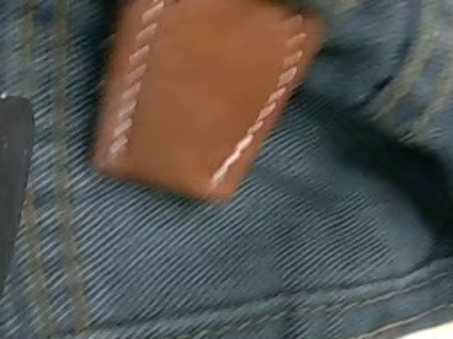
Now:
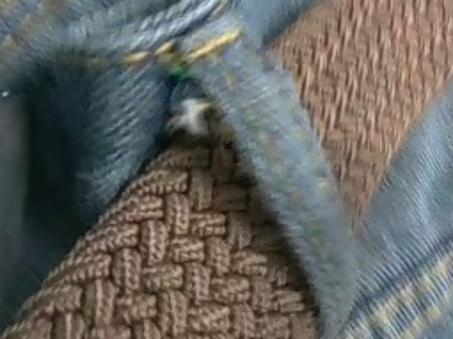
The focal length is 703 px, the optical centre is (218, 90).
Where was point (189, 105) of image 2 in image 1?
moved
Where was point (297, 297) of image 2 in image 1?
moved
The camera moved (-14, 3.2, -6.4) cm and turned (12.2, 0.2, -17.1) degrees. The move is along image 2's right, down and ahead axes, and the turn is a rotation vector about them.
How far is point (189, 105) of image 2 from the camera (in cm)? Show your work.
In image 1: it moved, so can't triangulate
Estimated depth ≈ 8.9 cm
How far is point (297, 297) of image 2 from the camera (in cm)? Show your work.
In image 1: it moved, so can't triangulate
Estimated depth ≈ 8.9 cm
